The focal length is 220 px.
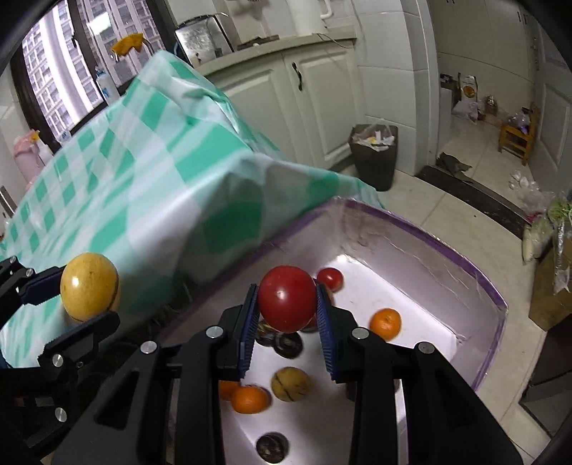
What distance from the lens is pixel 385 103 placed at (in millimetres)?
867

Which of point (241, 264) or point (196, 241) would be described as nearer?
point (196, 241)

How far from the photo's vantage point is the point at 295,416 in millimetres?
205

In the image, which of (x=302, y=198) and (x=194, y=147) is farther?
(x=302, y=198)

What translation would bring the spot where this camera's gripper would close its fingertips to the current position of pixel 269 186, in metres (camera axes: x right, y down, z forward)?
(-0.017, -0.078, 0.054)

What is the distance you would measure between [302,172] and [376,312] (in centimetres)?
19.0

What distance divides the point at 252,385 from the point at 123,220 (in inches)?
9.97

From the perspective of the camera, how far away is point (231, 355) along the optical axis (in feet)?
0.226

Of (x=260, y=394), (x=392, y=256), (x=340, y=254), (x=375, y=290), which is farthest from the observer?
(x=340, y=254)

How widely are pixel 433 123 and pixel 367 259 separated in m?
1.085

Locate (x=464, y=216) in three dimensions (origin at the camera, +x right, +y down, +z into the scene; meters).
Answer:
(0.828, -0.088, 0.776)

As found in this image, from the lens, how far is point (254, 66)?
61.1cm

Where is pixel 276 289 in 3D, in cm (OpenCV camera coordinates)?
(-0.5, 2.7, 10.5)

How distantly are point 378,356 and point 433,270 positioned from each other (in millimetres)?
200

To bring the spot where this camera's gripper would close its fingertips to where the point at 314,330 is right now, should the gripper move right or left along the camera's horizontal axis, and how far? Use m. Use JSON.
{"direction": "right", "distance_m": 0.036}

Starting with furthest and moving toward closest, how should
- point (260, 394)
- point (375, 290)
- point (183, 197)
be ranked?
1. point (375, 290)
2. point (260, 394)
3. point (183, 197)

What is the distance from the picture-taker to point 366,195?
34.0cm

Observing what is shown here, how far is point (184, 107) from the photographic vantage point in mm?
231

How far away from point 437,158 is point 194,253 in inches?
56.61

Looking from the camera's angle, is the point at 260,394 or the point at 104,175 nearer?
the point at 260,394

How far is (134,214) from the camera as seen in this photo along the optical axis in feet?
0.471

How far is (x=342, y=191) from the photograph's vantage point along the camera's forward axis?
276 mm

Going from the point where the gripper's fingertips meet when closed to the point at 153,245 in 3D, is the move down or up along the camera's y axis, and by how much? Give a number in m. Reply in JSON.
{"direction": "up", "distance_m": 0.030}

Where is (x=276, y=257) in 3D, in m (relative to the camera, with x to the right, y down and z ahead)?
(-0.013, 0.027, 0.266)

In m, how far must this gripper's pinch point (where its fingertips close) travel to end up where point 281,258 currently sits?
0.143

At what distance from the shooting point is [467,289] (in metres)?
0.169

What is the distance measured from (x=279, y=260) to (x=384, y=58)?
1038mm
